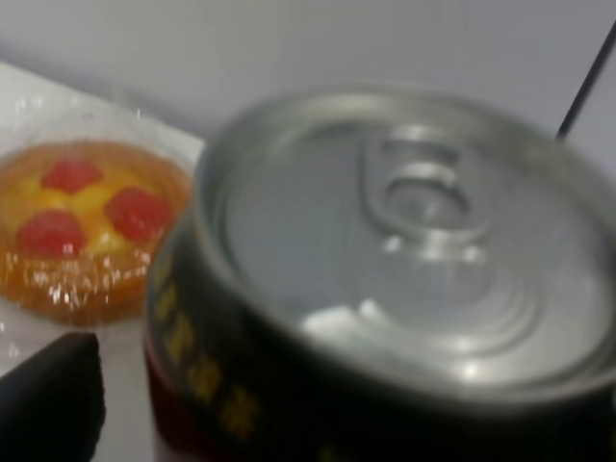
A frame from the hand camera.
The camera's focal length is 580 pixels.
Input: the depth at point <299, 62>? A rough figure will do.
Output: That's 24 cm.
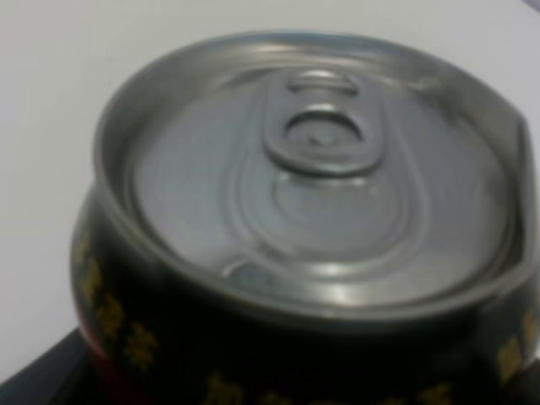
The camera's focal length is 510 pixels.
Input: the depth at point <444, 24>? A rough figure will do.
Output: That's 33 cm.
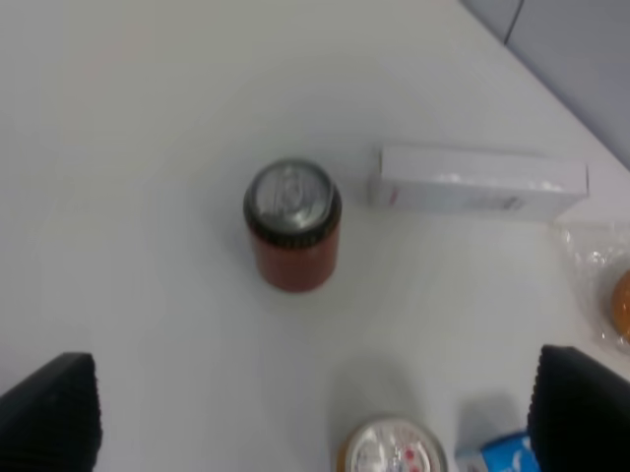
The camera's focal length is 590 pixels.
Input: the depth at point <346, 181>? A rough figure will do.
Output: That's 51 cm.
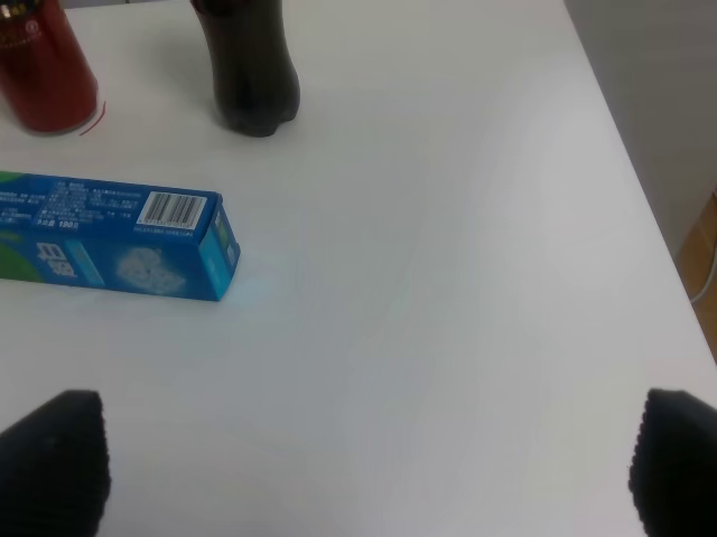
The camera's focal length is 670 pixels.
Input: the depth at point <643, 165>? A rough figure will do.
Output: That's 101 cm.
